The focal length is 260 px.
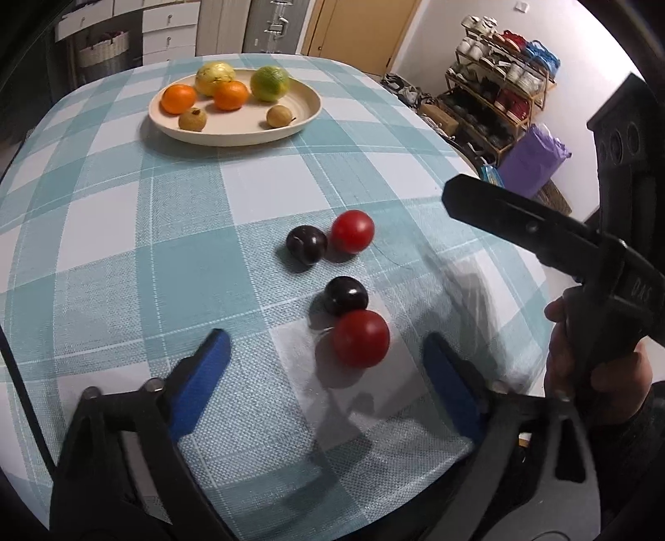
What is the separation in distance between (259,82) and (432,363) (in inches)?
12.38

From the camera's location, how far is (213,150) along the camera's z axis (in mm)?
206

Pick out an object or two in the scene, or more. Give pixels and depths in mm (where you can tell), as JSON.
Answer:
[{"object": "counter", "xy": [125, 250], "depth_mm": 135}, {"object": "cream plate", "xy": [308, 112]}, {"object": "dark plum", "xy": [346, 296], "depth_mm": 140}]

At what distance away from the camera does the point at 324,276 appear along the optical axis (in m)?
0.168

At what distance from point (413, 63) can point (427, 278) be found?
2.573m

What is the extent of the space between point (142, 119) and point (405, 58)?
102.99 inches

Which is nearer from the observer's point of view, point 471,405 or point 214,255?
point 471,405

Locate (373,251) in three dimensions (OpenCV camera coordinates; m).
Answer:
(0.036, -0.007, 0.190)

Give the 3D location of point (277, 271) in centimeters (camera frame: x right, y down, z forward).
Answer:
(-3.1, 0.6, 16.0)

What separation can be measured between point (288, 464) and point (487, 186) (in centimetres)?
16.0

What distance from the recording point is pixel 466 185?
0.089m

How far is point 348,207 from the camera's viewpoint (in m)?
0.209

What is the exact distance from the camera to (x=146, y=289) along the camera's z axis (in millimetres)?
128

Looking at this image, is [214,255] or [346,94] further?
[346,94]

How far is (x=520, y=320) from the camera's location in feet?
0.652

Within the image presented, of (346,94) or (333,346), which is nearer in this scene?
(333,346)

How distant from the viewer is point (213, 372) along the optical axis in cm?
9.3
